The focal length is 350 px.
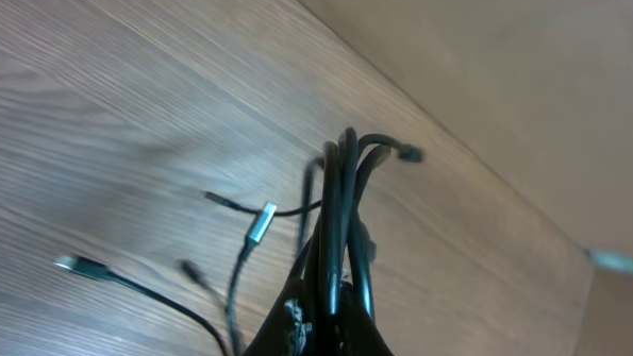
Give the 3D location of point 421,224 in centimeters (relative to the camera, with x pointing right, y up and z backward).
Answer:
(17.4, -7.7, -56.5)

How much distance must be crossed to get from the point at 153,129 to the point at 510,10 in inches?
15.66

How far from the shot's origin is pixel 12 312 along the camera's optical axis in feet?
1.087

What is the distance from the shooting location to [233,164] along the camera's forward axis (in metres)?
0.427

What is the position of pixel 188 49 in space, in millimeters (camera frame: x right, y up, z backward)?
(-148, 150, -404)

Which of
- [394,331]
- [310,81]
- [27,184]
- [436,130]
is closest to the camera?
[27,184]

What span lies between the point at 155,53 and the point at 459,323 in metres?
0.626

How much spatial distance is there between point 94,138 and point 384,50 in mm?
374

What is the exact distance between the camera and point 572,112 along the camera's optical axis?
424 mm

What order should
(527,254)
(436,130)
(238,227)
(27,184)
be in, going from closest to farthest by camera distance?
(27,184) → (238,227) → (436,130) → (527,254)

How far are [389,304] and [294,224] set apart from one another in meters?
0.210

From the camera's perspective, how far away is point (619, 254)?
0.729 m

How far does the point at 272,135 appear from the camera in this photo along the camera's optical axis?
1.476 feet

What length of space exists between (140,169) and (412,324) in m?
0.460

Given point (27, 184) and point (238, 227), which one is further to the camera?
point (238, 227)

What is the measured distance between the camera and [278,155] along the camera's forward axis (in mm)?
453

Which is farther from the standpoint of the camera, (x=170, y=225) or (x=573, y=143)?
(x=573, y=143)

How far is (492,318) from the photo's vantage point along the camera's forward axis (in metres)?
0.646

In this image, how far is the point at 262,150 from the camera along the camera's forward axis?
0.443 metres

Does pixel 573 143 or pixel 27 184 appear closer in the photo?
pixel 27 184

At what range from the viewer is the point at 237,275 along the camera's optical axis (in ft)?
1.402

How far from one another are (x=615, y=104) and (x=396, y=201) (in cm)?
29.6

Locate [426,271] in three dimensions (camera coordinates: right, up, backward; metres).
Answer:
(0.182, -0.156, -0.569)
